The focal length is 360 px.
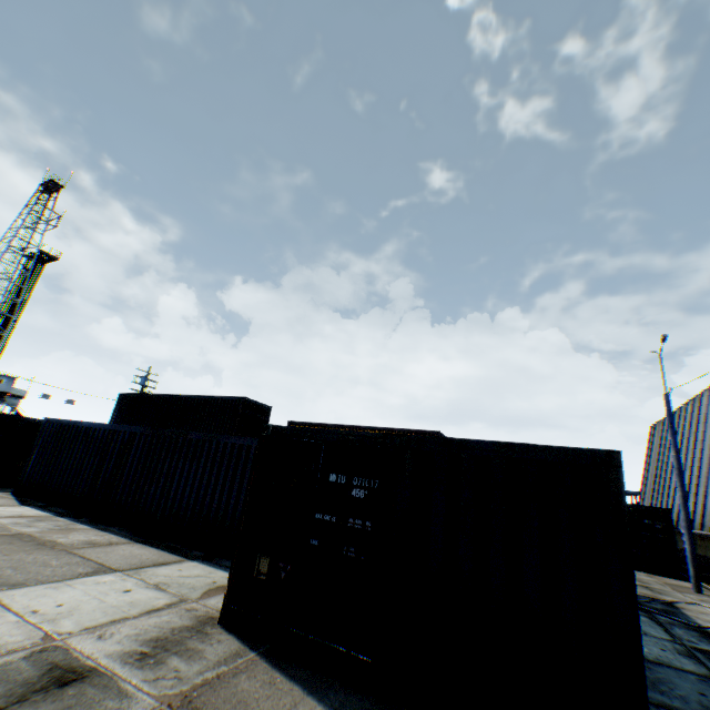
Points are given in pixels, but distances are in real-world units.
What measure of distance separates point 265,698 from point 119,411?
89.4 ft

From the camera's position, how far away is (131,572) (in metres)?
6.96

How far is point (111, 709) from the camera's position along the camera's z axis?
3303 mm

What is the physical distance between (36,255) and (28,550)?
55.3 m

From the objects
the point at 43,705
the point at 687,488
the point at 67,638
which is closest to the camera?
the point at 43,705

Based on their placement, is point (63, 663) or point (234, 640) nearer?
point (63, 663)

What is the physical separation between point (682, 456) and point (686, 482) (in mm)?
2389

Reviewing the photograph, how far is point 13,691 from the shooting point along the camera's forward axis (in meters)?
3.35

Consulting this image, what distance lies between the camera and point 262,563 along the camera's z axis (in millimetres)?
5461

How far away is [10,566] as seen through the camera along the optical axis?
21.1ft

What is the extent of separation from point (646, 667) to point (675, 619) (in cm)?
487

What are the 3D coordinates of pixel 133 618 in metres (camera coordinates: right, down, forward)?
(-3.19, 3.80, 5.12)

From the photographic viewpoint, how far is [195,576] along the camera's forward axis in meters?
7.30

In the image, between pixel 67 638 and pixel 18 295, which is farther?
pixel 18 295

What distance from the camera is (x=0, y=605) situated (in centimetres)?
496

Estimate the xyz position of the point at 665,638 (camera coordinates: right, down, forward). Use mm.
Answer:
(6643, 6072, 7605)

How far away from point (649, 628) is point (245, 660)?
9.27m

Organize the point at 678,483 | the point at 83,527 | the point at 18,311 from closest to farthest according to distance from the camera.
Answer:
1. the point at 83,527
2. the point at 678,483
3. the point at 18,311

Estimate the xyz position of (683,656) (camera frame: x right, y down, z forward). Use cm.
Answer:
(623, 571, 673)

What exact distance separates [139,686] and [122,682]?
0.18 metres

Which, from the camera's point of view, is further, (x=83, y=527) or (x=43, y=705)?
(x=83, y=527)

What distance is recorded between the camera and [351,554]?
4949mm

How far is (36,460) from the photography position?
14188mm
